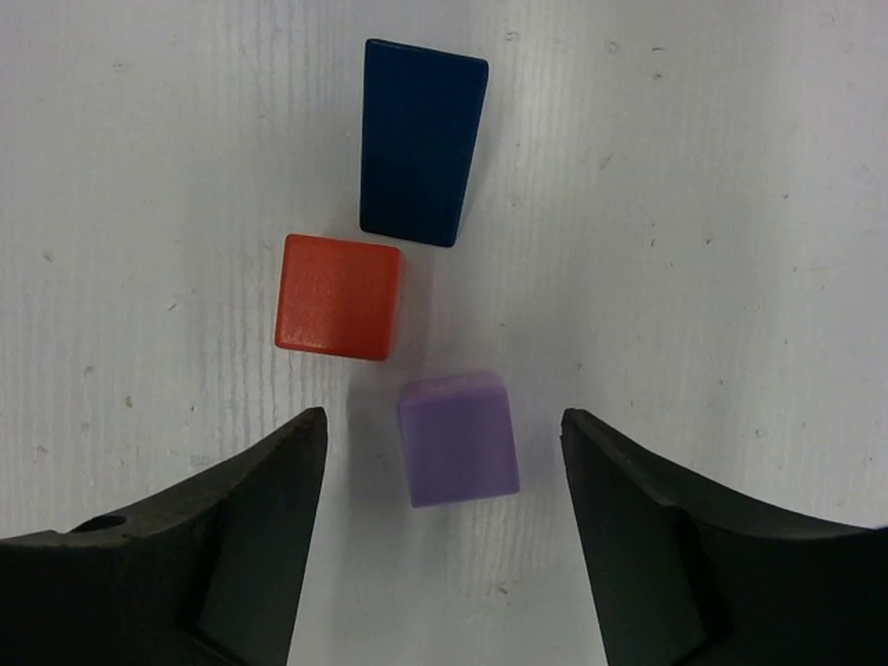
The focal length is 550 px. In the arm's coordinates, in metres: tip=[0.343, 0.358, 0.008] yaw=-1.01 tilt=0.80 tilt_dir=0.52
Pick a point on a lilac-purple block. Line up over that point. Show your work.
Lilac-purple block: at (458, 437)
Spot straight below the gripper: (450, 407)
Error right in the image: about 0.001 m
Error up in the image: about -0.006 m
Image right, in the arm's axes = (cos(yaw), sin(yaw)) = (cos(-1.01), sin(-1.01)) = (0.532, -0.847)
Image up, in the arm's axes = (-sin(yaw), cos(yaw)) = (0.847, 0.532)
Move = error right * image right + error up * image up = 0.001 * (0.532, -0.847) + (-0.006) * (0.847, 0.532) = (-0.005, -0.004) m
New position = tip + move = (0.343, 0.358) + (-0.005, -0.004) = (0.338, 0.354) m
Distance to move = sqrt((-0.005)^2 + (-0.004)^2) = 0.006 m
Lined up before moving (within 0.02 m)? 0.006 < 0.02, so yes
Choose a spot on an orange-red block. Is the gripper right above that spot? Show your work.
Orange-red block: at (340, 285)
Spot straight below the gripper: (450, 407)
Error right in the image: about -0.028 m
Error up in the image: about 0.033 m
Image right, in the arm's axes = (cos(yaw), sin(yaw)) = (cos(-1.01), sin(-1.01)) = (0.532, -0.847)
Image up, in the arm's axes = (-sin(yaw), cos(yaw)) = (0.847, 0.532)
Move = error right * image right + error up * image up = -0.028 * (0.532, -0.847) + 0.033 * (0.847, 0.532) = (0.013, 0.041) m
New position = tip + move = (0.343, 0.358) + (0.013, 0.041) = (0.356, 0.399) m
Distance to move = sqrt(0.013^2 + 0.041^2) = 0.043 m
Lined up (within 0.02 m)? 0.043 >= 0.02, so no
